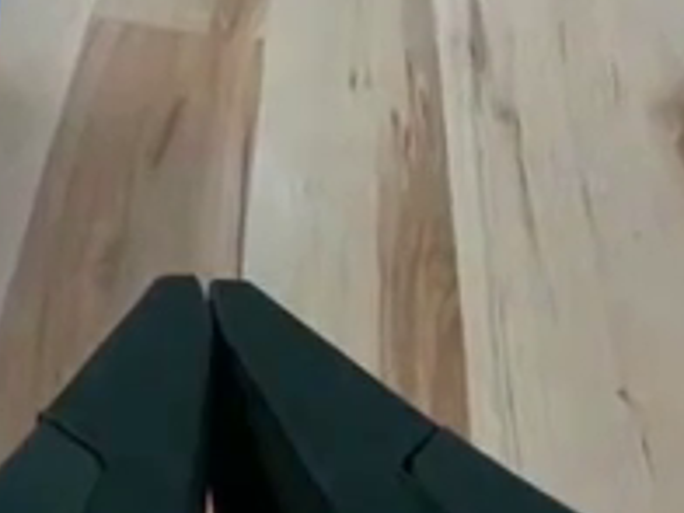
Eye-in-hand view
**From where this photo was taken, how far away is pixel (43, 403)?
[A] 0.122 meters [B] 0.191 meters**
[B]

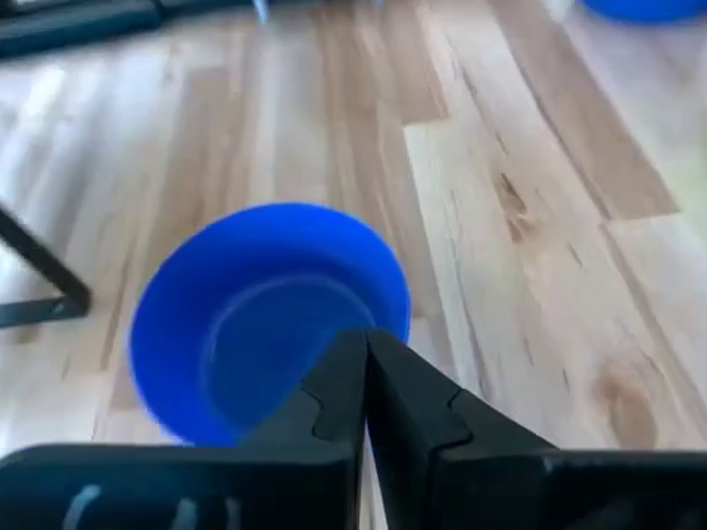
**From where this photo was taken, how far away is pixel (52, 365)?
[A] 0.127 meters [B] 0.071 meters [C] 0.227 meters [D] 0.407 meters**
[C]

